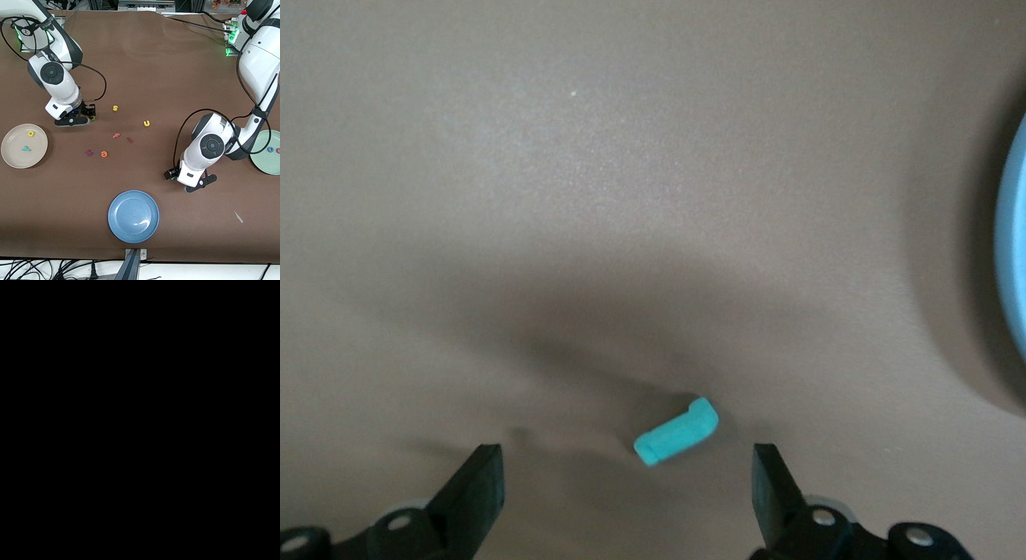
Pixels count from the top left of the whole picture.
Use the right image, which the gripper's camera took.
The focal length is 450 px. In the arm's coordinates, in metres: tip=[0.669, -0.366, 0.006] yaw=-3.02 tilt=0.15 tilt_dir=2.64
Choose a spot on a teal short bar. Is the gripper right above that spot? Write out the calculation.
Teal short bar: pixel (677, 433)
Where the gripper would land: (626, 438)
Error right in the image ≈ 0.018 m
Error up in the image ≈ 0.007 m
Image right, in the arm's axes = (cos(yaw), sin(yaw)) = (cos(-3.02), sin(-3.02)) = (-0.993, -0.121)
Image up, in the arm's axes = (-sin(yaw), cos(yaw)) = (0.121, -0.993)
Move = error right · image right + error up · image up = 0.018 · (-0.993, -0.121) + 0.007 · (0.121, -0.993) = (-0.017, -0.009) m
Goal = tip + move = (0.669, -0.366) + (-0.017, -0.009) = (0.652, -0.375) m
Length of the move = √((-0.017)² + (-0.009)²) = 0.019 m
Lined up (within 0.02 m)? 0.019 < 0.02, so yes
